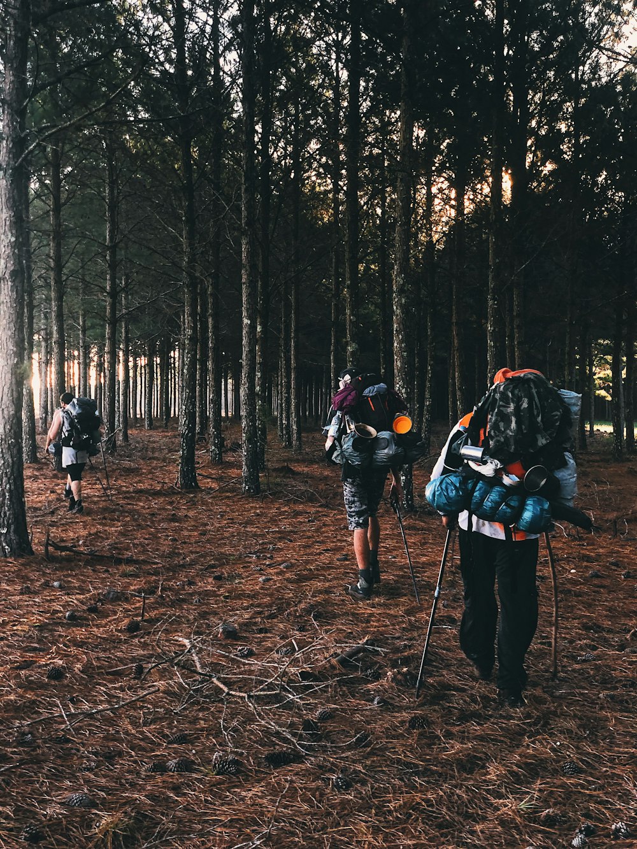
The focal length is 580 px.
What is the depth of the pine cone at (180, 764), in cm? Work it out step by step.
Endpoints: (165, 765), (196, 764)
Physical span ≈ 16.7 cm
Span in pixels = √((196 - 165)² + (765 - 764)²) = 31 px
Distance from the camera = focal length · physical span / span in pixels = 580 · 16.7 / 31 = 312.5 cm
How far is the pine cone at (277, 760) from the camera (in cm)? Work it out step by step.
Endpoints: (264, 761), (294, 755)
Physical span ≈ 17.5 cm
Span in pixels = √((294 - 264)² + (761 - 755)²) = 31 px
Distance from the camera = focal length · physical span / span in pixels = 580 · 17.5 / 31 = 327.4 cm
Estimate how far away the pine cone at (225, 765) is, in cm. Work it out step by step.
Endpoints: (212, 765), (242, 765)
Physical span ≈ 16.3 cm
Span in pixels = 242 - 212 = 30 px
Distance from the camera = focal length · physical span / span in pixels = 580 · 16.3 / 30 = 315.1 cm
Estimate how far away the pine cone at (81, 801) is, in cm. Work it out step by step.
Endpoints: (64, 801), (93, 801)
Physical span ≈ 14.7 cm
Span in pixels = 93 - 64 = 29 px
Distance from the camera = focal length · physical span / span in pixels = 580 · 14.7 / 29 = 294.0 cm
